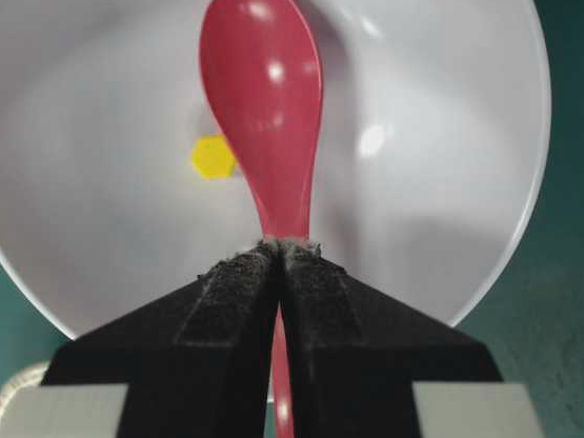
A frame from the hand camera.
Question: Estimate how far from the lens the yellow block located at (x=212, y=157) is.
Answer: 21.5 centimetres from the camera.

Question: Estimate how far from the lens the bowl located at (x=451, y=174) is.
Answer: 19.3 centimetres from the camera.

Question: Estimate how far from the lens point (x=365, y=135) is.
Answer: 21.4 centimetres from the camera.

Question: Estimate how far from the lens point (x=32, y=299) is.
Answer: 18.1 centimetres from the camera.

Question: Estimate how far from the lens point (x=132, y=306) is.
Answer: 19.6 centimetres from the camera.

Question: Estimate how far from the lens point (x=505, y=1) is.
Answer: 16.4 centimetres from the camera.

